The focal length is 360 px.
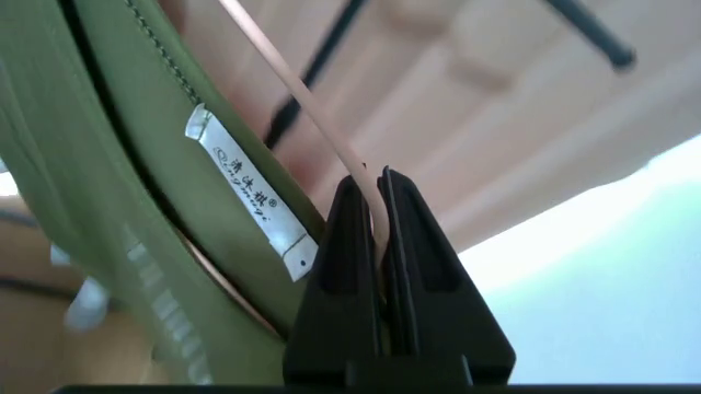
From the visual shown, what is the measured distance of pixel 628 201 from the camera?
0.830m

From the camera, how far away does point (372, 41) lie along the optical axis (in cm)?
69.1

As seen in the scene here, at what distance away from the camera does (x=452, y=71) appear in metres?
0.761

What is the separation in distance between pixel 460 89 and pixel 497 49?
113 millimetres

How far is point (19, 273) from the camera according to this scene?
2.727 feet

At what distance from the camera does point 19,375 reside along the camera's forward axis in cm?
75.1

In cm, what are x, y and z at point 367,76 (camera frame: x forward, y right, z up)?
(77.1, 4.0, 26.4)

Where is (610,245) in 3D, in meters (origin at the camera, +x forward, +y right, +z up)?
(0.833, 0.620, -0.114)

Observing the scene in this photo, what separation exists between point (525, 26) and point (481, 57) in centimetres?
9.3

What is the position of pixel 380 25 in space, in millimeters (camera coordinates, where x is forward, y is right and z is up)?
(661, 59, 322)

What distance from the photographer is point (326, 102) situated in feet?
2.735

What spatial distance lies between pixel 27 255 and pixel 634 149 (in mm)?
1447

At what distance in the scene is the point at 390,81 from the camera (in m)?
0.784

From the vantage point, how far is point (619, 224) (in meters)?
0.832

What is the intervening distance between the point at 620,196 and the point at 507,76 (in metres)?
0.417

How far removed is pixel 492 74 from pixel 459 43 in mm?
114

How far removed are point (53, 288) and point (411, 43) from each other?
39.73 inches

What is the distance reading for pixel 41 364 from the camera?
783 millimetres
